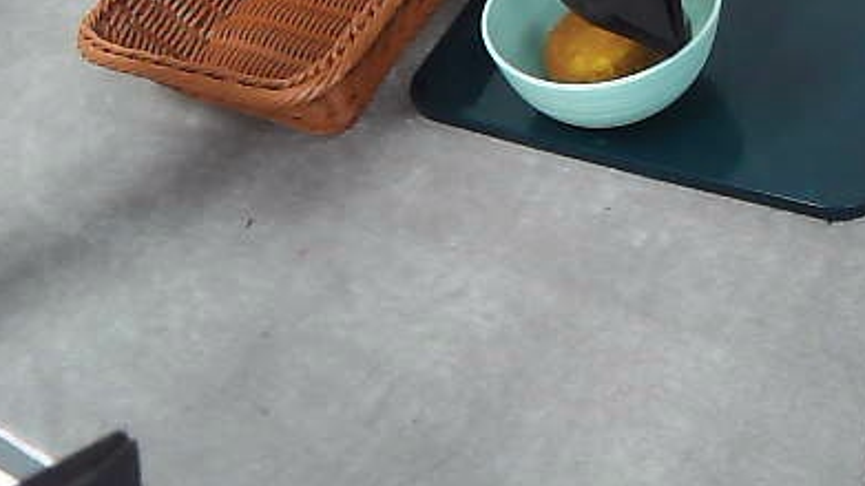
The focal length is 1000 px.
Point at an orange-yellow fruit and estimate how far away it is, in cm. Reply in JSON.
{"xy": [582, 49], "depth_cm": 49.4}
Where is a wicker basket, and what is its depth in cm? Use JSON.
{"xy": [213, 16], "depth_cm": 63.9}
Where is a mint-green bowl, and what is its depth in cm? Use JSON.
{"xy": [523, 9], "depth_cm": 52.5}
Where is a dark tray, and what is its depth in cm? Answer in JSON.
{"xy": [804, 113], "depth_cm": 48.8}
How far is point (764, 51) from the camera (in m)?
0.52
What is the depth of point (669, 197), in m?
0.48
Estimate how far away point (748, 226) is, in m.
0.46
